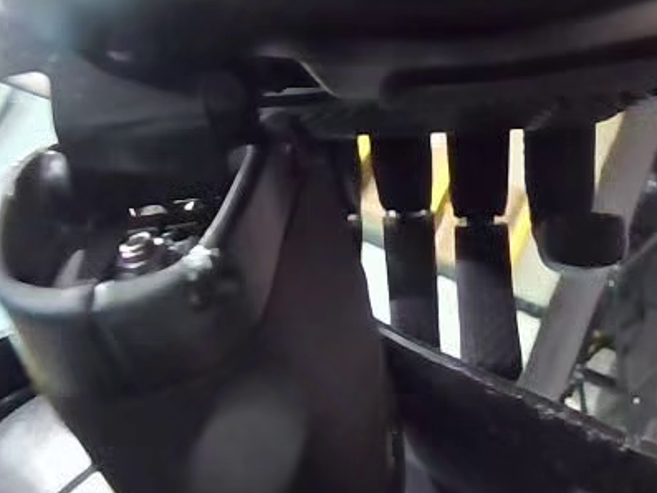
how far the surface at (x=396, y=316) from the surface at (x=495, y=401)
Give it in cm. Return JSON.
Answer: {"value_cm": 7.0}
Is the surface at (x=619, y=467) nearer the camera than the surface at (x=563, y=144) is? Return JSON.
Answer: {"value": true}
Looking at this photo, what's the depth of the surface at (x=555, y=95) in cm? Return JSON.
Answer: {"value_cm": 6.3}
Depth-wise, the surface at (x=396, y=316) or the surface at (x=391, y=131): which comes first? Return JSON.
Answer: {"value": "surface at (x=391, y=131)"}
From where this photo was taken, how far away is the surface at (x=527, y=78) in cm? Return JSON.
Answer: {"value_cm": 5.8}
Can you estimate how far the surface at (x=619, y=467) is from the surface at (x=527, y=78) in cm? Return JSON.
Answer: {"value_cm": 5.0}
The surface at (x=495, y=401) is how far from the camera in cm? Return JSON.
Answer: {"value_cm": 7.2}
